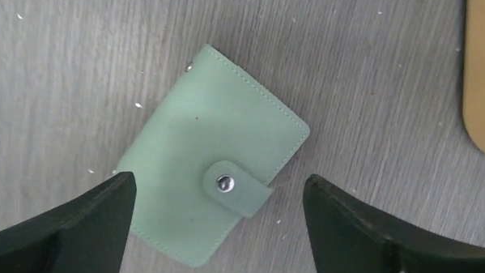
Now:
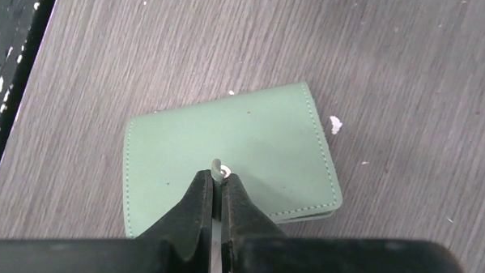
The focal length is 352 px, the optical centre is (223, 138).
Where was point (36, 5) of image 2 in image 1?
out of view
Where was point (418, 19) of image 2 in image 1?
[313, 6]
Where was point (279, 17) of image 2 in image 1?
[174, 18]
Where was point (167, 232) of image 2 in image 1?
on the gripper
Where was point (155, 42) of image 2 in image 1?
[43, 61]
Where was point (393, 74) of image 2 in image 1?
[294, 65]
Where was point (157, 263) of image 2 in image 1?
on the gripper
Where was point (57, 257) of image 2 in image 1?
on the gripper
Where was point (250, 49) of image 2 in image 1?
[150, 57]
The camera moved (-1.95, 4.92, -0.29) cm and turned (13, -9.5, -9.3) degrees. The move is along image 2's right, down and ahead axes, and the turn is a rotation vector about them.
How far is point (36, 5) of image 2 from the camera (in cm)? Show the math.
Match in image 1: out of view, so can't triangulate
Estimated depth ≈ 22.5 cm
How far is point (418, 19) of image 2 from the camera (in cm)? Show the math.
Match in image 1: (313, 6)
Lens distortion: small
Corrected for the turn = (313, 6) rotated by (-13, 9.5, 9.3) degrees = (386, 107)
Parallax in y = 107 − 19 = 88 px
Pixels from centre = 107 − 138 = -31 px
Depth = (focal length × move down − pixels from centre × move ahead) ÷ parallax = (352 × 4.92 − (-31) × (-0.29)) ÷ 88 = (1731.84 − 8.99) ÷ 88 = 1722.85 ÷ 88 = 19.6 cm
